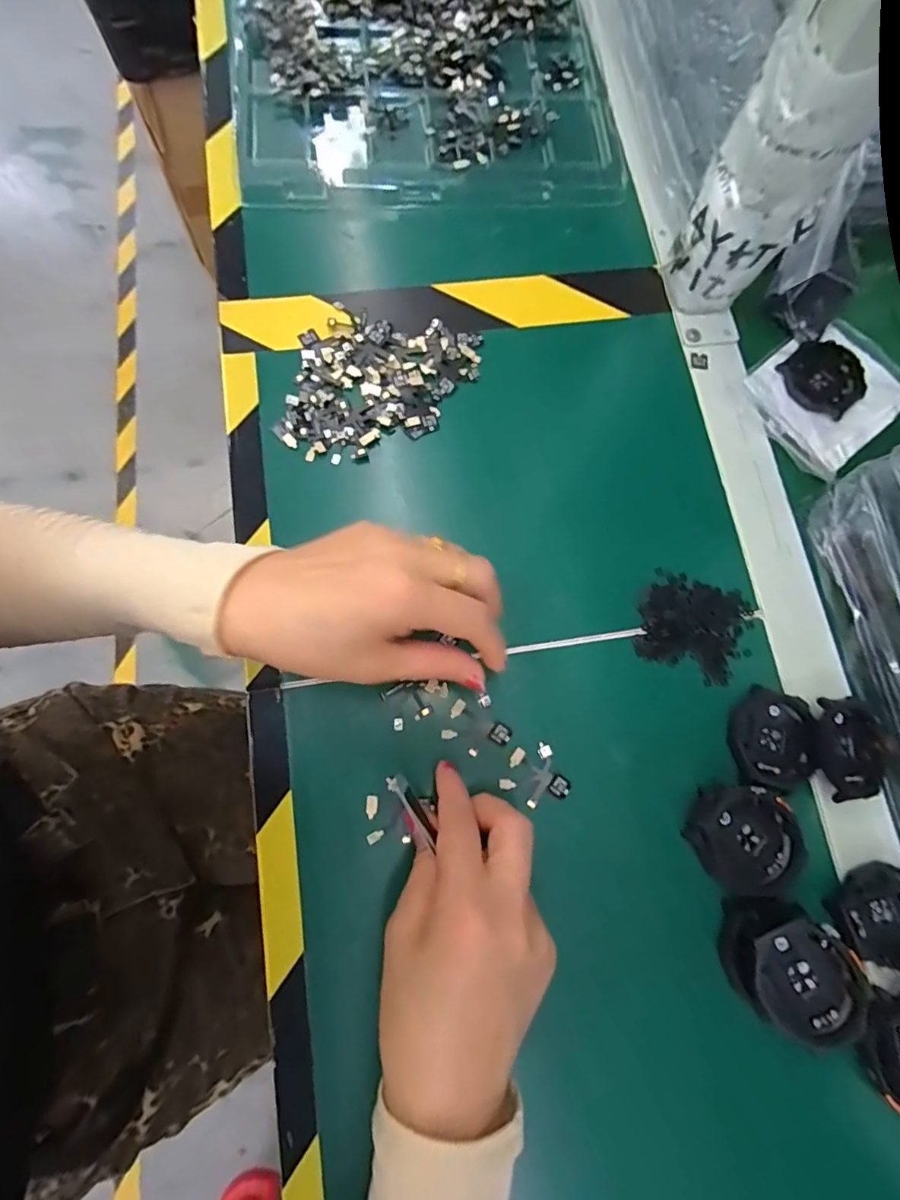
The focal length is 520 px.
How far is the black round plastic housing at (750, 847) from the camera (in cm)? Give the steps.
Opposite edges: (682, 837), (802, 837)
True size ≈ 6.3 cm
Size in the image = 802 − 682 = 120 px
Depth = focal length × true size ÷ size in the image = 520 × 6.3 ÷ 120 = 27.3 cm
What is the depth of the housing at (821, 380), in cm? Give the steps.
Opposite edges: (797, 347), (853, 406)
True size ≈ 5.5 cm
Size in the image = √((853 − 797)² + (406 − 347)²) = 81 px
Depth = focal length × true size ÷ size in the image = 520 × 5.5 ÷ 81 = 35.3 cm
